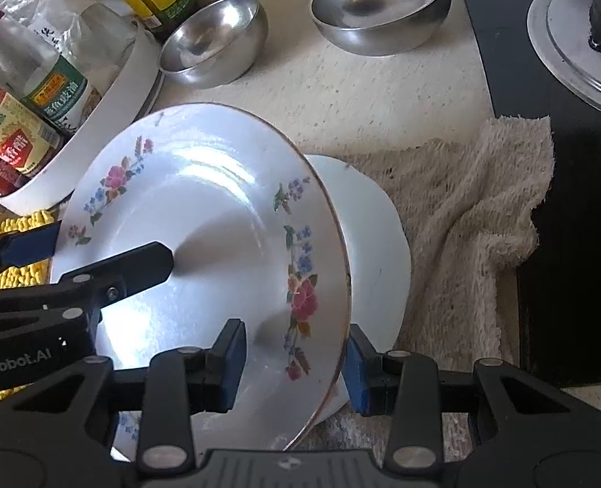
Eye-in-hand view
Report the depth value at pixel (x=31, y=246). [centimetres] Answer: 19.9 cm
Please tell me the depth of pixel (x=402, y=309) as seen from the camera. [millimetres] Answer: 189 mm
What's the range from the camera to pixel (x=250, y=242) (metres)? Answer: 0.153 m
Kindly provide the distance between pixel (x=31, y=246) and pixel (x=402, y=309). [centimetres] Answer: 19.6 cm
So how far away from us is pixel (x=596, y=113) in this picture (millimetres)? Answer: 209 mm
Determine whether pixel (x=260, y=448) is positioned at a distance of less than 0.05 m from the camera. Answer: no
